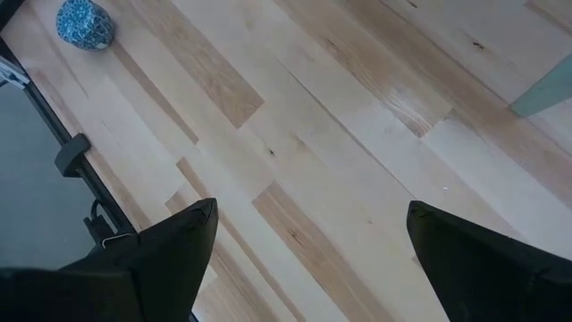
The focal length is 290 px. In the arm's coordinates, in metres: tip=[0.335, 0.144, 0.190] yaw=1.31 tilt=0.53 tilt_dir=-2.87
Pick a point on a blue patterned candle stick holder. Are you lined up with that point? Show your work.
Blue patterned candle stick holder: pixel (84, 23)
Going straight down, the gripper lands at: (352, 197)
Offset right in the picture ~ -0.324 m
Offset up in the picture ~ 0.214 m
Picture right, in the arm's axes = (cos(yaw), sin(yaw)) = (cos(1.31), sin(1.31)) = (0.258, 0.966)
Picture up, in the arm's axes = (-sin(yaw), cos(yaw)) = (-0.966, 0.258)
Move = offset right * picture right + offset up * picture up = -0.324 * (0.258, 0.966) + 0.214 * (-0.966, 0.258) = (-0.290, -0.258) m
Target = tip + move = (0.335, 0.144) + (-0.290, -0.258) = (0.045, -0.114) m
Distance to move = sqrt((-0.290)**2 + (-0.258)**2) = 0.388 m
Lined up (within 0.02 m)? 0.388 >= 0.02, so no
